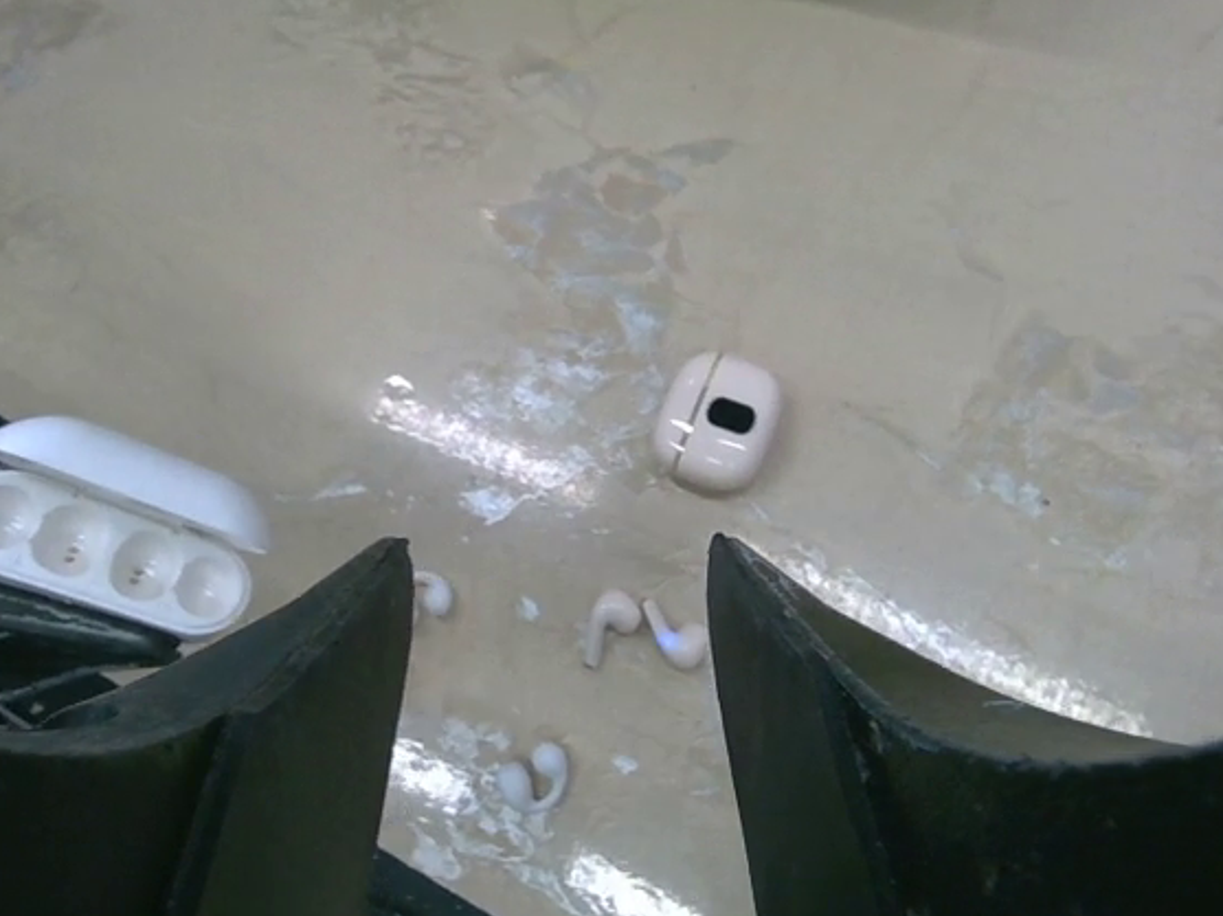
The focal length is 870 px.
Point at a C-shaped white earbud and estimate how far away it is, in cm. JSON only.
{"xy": [431, 587], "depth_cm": 35.3}
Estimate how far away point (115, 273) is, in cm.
44.5
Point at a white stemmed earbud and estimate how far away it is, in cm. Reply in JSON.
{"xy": [550, 756], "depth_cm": 32.3}
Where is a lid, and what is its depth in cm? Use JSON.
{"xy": [86, 455], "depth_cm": 19.0}
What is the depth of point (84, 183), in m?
0.468
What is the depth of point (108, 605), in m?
0.196
